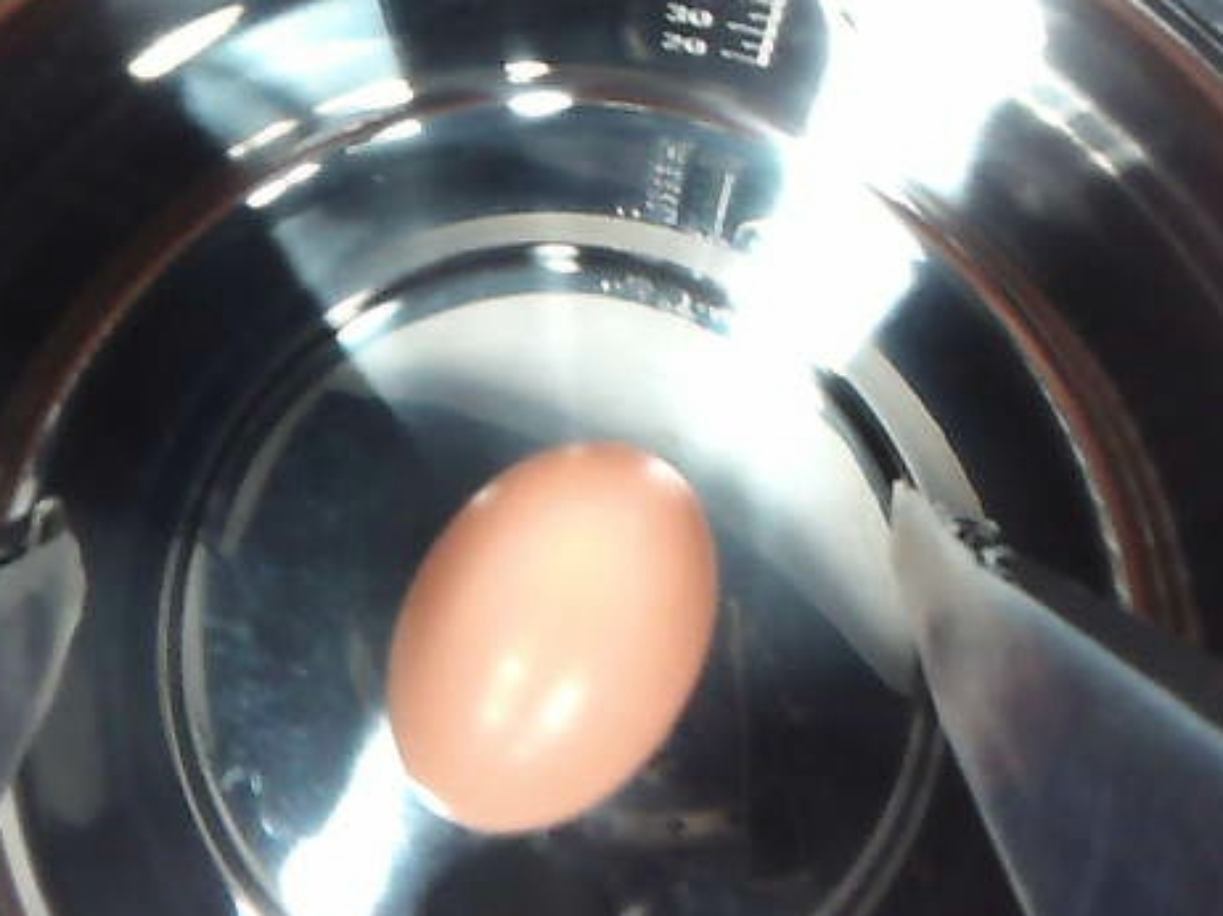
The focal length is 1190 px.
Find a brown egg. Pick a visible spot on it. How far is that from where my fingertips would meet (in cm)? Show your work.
Where the fingertips would meet: pixel (496, 536), depth ≈ 13.4 cm
Brown egg: pixel (554, 634), depth ≈ 16.2 cm
Forward = object depth − fingertip depth = 16.2 − 13.4 = 2.8 cm
Right of the fingertips ≈ 0.8 cm
Down from the fingertips ≈ 1.9 cm
Straight-line distance = √(forward² + right² + down²) = √(2.8² + 0.8² + 1.9²) = 3.5 cm
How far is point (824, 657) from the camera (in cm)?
21.1
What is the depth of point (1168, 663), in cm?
9.7
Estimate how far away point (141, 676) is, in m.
0.209
